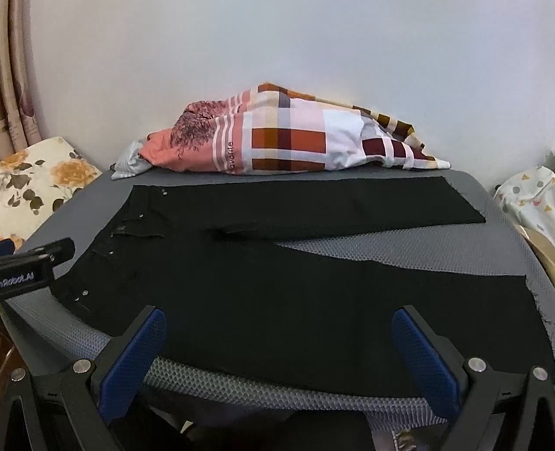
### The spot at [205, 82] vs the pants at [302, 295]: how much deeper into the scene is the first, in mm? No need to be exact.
367

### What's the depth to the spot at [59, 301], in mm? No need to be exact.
324

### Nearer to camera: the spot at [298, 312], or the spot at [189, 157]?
spot at [298, 312]

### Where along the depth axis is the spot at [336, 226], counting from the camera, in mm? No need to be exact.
450

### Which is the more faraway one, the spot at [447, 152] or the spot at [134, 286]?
spot at [447, 152]

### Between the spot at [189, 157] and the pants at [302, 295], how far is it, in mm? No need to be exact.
478

